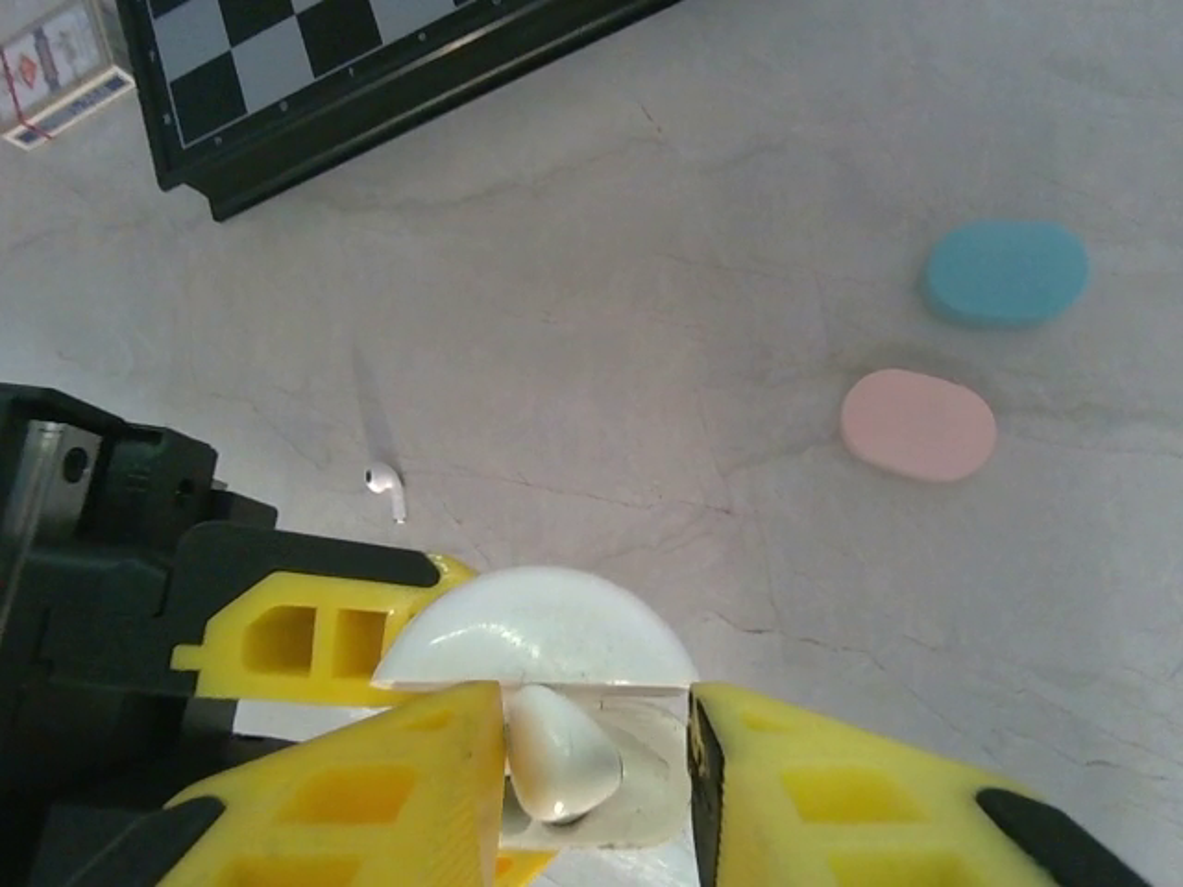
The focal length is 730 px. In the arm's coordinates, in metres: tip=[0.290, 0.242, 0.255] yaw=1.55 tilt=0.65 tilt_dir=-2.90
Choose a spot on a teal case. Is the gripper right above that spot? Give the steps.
Teal case: pixel (1006, 274)
Where the gripper would land: (611, 702)
Offset right in the picture ~ 0.129 m
Offset up in the picture ~ 0.134 m
Picture right, in the arm's axes = (cos(yaw), sin(yaw)) = (cos(1.55), sin(1.55)) = (0.021, 1.000)
Picture up, in the arm's axes = (-sin(yaw), cos(yaw)) = (-1.000, 0.021)
Move = offset right * picture right + offset up * picture up = 0.129 * (0.021, 1.000) + 0.134 * (-1.000, 0.021) = (-0.131, 0.132) m
New position = tip + move = (0.290, 0.242) + (-0.131, 0.132) = (0.159, 0.374) m
Distance to move = sqrt((-0.131)**2 + 0.132**2) = 0.186 m
Lined up (within 0.02 m)? 0.186 >= 0.02, so no
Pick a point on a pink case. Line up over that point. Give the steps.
Pink case: pixel (919, 424)
Where the gripper would land: (611, 702)
Offset right in the picture ~ 0.092 m
Offset up in the picture ~ 0.075 m
Picture right, in the arm's axes = (cos(yaw), sin(yaw)) = (cos(1.55), sin(1.55)) = (0.021, 1.000)
Picture up, in the arm's axes = (-sin(yaw), cos(yaw)) = (-1.000, 0.021)
Move = offset right * picture right + offset up * picture up = 0.092 * (0.021, 1.000) + 0.075 * (-1.000, 0.021) = (-0.073, 0.094) m
New position = tip + move = (0.290, 0.242) + (-0.073, 0.094) = (0.217, 0.336) m
Distance to move = sqrt((-0.073)**2 + 0.094**2) = 0.119 m
Lined up before moving (within 0.02 m)? 0.119 >= 0.02, so no
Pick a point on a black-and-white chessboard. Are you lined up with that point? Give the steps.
Black-and-white chessboard: pixel (370, 74)
Where the gripper would land: (611, 702)
Offset right in the picture ~ -0.147 m
Offset up in the picture ~ 0.258 m
Picture right, in the arm's axes = (cos(yaw), sin(yaw)) = (cos(1.55), sin(1.55)) = (0.021, 1.000)
Picture up, in the arm's axes = (-sin(yaw), cos(yaw)) = (-1.000, 0.021)
Move = offset right * picture right + offset up * picture up = -0.147 * (0.021, 1.000) + 0.258 * (-1.000, 0.021) = (-0.261, -0.142) m
New position = tip + move = (0.290, 0.242) + (-0.261, -0.142) = (0.029, 0.100) m
Distance to move = sqrt((-0.261)**2 + (-0.142)**2) = 0.297 m
Lined up (within 0.02 m)? 0.297 >= 0.02, so no
